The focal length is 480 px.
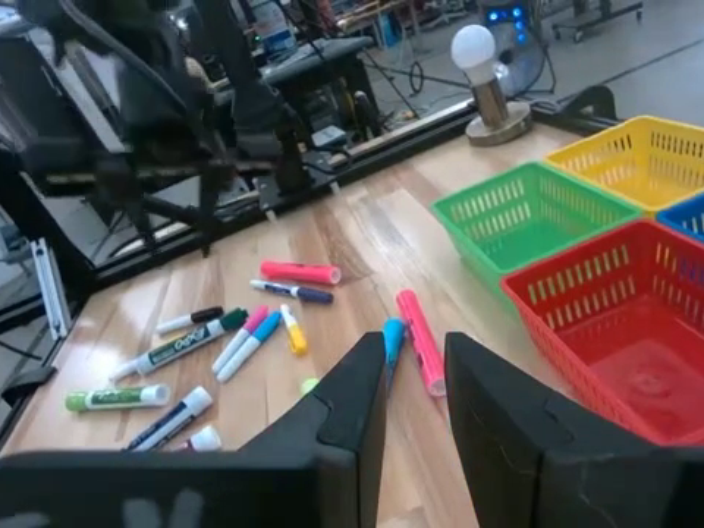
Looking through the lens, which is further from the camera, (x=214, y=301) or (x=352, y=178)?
(x=352, y=178)

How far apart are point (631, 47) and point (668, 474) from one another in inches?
168.13

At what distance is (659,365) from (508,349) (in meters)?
0.095

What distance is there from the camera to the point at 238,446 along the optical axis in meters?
0.357

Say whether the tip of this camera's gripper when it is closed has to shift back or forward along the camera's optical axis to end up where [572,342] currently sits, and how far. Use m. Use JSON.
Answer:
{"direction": "forward", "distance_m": 0.212}

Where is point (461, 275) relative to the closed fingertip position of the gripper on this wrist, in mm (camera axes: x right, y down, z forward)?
(87, -9, 330)

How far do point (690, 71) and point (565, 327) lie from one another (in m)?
3.300

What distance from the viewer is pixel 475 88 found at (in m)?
0.661

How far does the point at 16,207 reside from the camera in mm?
670

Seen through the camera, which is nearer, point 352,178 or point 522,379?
point 522,379

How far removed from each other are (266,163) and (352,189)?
323 mm

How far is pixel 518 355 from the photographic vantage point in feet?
1.089

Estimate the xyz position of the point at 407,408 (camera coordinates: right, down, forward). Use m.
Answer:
(0.038, 0.100, 0.329)

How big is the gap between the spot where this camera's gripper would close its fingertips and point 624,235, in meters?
0.270

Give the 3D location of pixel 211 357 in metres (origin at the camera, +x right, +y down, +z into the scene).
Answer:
(-0.138, 0.092, 0.473)

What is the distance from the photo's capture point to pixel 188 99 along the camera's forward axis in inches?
13.51

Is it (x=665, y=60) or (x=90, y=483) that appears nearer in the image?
(x=90, y=483)

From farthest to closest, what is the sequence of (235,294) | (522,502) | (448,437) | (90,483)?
(235,294) → (448,437) → (522,502) → (90,483)

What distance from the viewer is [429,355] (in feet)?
1.117

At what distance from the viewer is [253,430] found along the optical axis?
14.41 inches

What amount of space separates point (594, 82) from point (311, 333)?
3.354 meters

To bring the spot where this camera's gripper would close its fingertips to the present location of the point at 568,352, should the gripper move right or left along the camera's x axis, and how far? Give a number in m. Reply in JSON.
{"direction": "right", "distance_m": 0.100}

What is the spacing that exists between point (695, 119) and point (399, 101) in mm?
2422

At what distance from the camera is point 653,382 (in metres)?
0.274

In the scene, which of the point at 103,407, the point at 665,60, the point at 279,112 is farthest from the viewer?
the point at 665,60

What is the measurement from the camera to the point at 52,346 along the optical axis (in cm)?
63.1

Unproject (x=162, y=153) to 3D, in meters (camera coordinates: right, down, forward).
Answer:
(-0.146, -0.085, 0.370)
